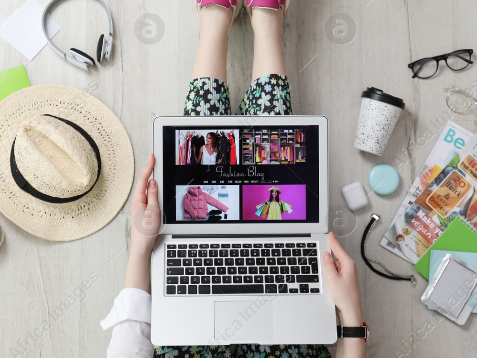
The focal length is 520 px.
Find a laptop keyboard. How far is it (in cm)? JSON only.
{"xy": [242, 268], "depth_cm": 94.5}
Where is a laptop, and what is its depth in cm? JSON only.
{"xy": [242, 230], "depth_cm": 95.2}
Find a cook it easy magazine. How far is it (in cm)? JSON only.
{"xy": [467, 195], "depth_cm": 114.2}
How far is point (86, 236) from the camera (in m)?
1.118
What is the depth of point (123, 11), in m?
1.181
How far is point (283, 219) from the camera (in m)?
0.956
